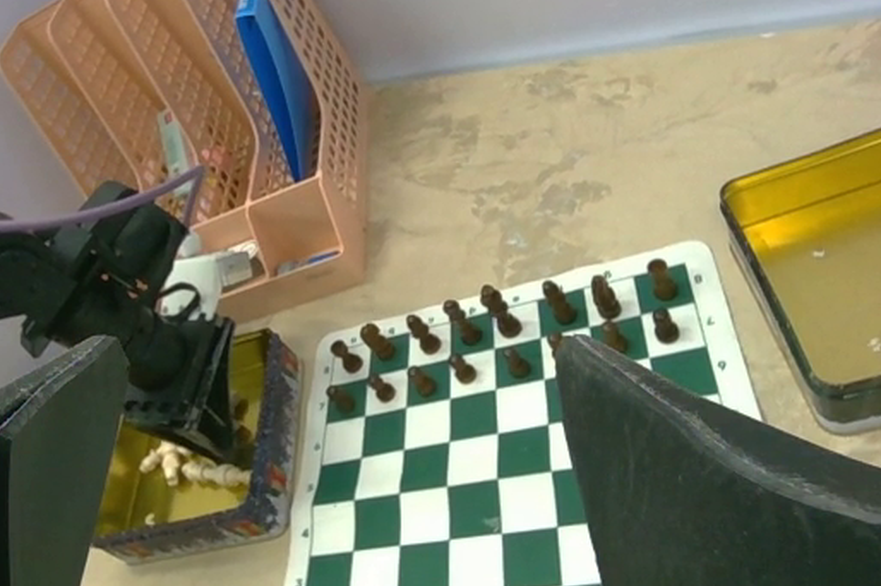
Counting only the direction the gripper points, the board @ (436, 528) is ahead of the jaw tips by 10.0 centimetres.
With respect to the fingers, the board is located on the right.
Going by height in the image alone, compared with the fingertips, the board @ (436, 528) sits lower.
